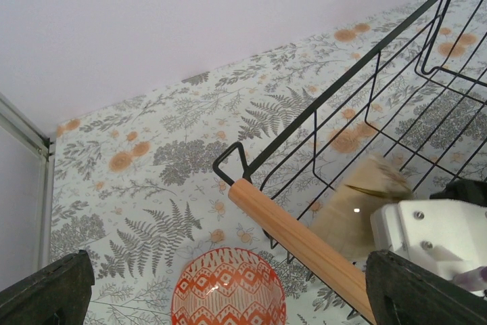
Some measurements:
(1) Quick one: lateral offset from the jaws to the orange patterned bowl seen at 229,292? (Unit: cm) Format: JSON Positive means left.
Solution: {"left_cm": -0.5}
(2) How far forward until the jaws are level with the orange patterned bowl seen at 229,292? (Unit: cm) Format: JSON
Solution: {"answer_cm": 17.5}
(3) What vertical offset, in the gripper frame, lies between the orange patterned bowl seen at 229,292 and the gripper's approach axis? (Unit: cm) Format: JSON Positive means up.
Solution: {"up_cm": -21.3}
